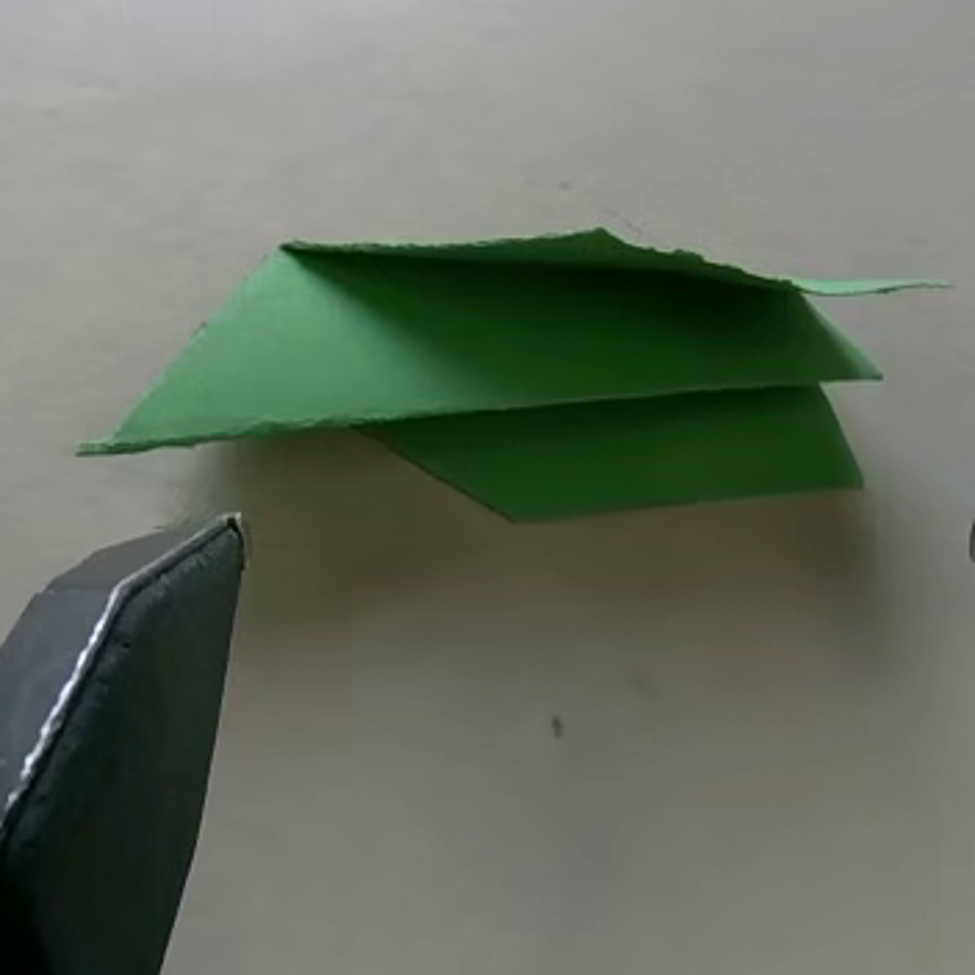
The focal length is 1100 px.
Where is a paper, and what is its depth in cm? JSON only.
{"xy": [563, 375], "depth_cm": 19.1}
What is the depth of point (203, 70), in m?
0.228
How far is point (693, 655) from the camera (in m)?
0.175
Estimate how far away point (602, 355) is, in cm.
19.6
